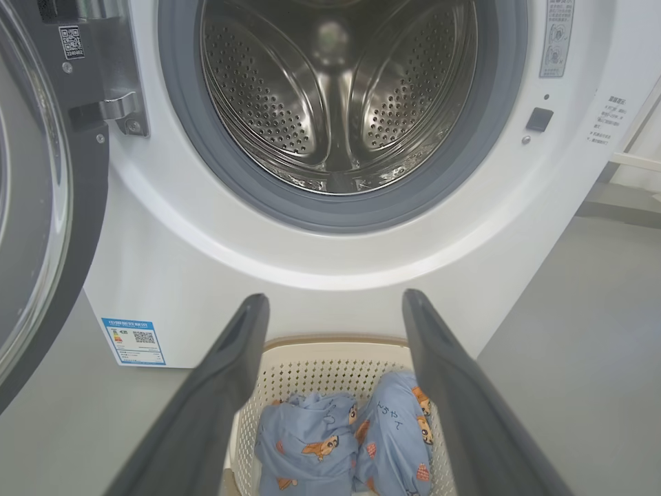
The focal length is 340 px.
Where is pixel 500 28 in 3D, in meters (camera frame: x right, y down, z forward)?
(0.145, -0.188, 0.274)

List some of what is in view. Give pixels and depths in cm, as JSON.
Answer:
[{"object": "cream basket", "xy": [297, 373], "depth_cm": 48.8}, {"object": "white washing machine", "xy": [194, 290], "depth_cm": 42.0}]

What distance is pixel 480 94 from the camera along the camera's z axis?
31.5 centimetres

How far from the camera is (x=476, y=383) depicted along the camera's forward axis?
0.070m

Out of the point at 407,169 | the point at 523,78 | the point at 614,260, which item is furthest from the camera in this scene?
the point at 614,260

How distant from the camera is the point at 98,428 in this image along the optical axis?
459 mm

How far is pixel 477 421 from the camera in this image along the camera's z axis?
6.5cm

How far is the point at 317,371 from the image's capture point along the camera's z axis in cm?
49.6

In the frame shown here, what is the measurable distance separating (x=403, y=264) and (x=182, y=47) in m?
0.324

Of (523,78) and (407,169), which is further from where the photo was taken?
(407,169)

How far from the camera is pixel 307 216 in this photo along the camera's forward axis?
0.385 m

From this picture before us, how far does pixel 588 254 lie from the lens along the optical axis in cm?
103.2

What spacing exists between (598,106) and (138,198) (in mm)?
459

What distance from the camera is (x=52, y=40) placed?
0.207m

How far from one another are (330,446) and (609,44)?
50.7 centimetres

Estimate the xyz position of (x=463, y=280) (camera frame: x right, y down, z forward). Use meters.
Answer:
(0.174, 0.044, 0.437)

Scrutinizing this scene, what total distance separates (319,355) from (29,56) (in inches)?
16.78

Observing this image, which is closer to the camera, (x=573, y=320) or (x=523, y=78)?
(x=523, y=78)
